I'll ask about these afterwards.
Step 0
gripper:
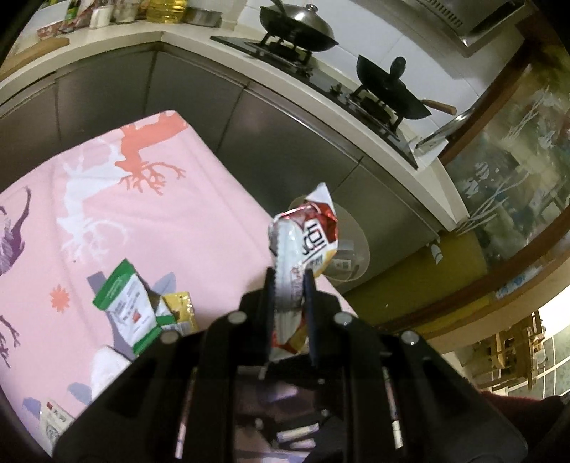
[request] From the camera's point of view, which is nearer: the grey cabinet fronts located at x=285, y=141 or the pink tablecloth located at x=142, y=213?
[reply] The pink tablecloth
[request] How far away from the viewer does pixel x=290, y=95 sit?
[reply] 0.475 m
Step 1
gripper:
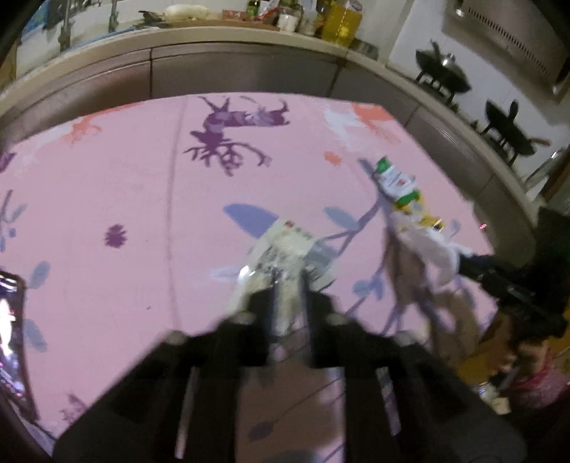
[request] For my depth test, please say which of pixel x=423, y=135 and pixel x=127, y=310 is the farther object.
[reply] Pixel x=423, y=135
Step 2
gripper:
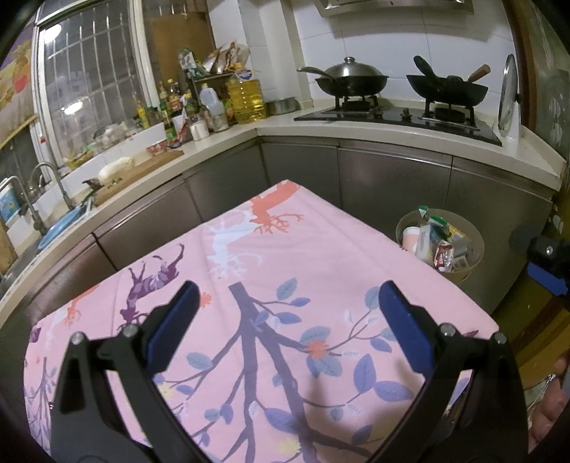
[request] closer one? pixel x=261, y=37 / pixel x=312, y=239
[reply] Pixel x=312, y=239
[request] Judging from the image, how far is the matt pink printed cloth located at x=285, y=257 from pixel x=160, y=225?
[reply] 0.523 m
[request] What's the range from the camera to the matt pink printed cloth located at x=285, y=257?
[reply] 0.386 m
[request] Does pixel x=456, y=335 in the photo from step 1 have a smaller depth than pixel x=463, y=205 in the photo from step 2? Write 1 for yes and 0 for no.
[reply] 1
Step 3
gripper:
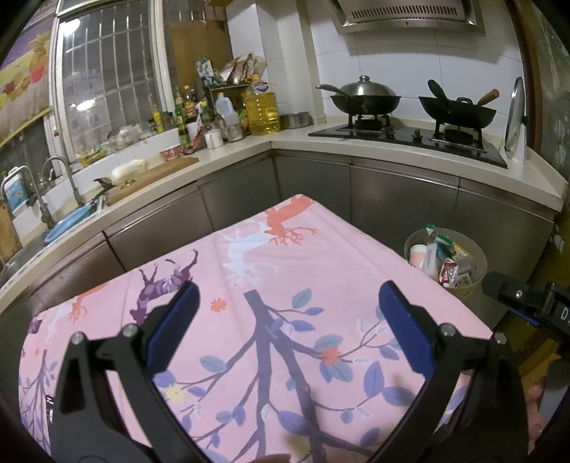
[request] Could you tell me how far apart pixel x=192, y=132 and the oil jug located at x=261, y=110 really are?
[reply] 0.406 m
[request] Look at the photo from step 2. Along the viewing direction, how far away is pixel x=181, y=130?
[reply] 0.951 m
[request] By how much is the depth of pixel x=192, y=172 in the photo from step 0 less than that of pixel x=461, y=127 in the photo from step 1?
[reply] 0.199 m
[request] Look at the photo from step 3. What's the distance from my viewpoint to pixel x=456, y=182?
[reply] 0.480 m
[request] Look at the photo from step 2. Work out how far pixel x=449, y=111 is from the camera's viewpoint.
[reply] 0.559 m
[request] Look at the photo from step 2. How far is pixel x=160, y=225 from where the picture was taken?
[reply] 0.666 m
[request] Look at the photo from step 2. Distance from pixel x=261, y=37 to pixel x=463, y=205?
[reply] 1.319 m
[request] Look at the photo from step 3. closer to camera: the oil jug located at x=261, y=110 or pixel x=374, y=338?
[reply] Pixel x=374, y=338
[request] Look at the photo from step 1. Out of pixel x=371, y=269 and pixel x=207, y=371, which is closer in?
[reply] Pixel x=207, y=371
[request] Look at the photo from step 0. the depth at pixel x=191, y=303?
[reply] 0.220 m
